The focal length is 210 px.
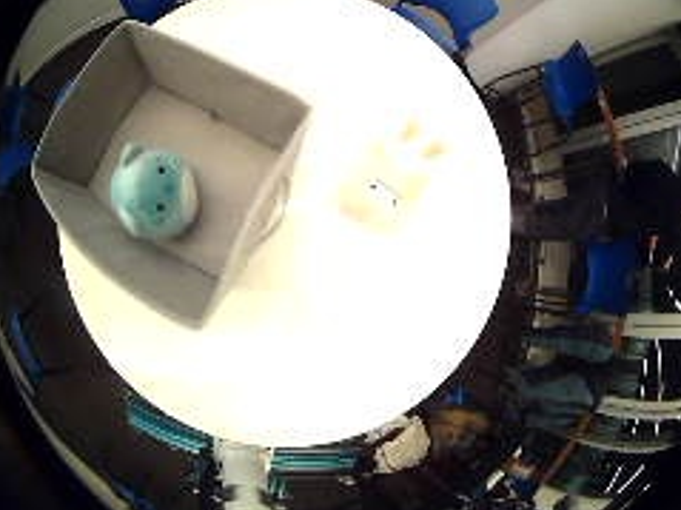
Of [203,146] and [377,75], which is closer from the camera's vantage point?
[203,146]

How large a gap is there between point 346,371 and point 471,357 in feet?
5.455

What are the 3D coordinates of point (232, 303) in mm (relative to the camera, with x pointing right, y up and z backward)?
(-165, -77, -310)

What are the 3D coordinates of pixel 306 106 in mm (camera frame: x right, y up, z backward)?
(-36, 137, -170)

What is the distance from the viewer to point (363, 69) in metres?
0.330

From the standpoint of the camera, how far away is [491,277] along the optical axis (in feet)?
1.534

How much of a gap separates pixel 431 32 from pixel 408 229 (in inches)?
49.95

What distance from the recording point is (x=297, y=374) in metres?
0.348

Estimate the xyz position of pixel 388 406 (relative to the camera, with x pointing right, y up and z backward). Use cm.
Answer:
(9.3, -33.1, -40.7)

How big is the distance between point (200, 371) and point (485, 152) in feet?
2.570

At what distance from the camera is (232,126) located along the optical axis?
273mm

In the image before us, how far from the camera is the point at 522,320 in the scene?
1.582 metres

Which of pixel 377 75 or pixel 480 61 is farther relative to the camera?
pixel 480 61

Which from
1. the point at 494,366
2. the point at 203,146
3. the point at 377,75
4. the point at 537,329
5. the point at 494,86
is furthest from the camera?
the point at 494,366

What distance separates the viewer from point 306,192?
1.078 ft

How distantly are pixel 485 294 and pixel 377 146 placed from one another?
0.450 metres

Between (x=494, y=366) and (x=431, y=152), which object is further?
(x=494, y=366)

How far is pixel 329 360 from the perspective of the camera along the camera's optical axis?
36.3 centimetres

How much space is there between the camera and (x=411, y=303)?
15.82 inches

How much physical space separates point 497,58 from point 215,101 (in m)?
2.181

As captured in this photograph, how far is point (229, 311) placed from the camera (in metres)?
0.309

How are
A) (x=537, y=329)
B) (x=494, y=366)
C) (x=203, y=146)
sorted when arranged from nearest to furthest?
(x=203, y=146), (x=537, y=329), (x=494, y=366)

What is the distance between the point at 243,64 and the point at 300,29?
0.501ft
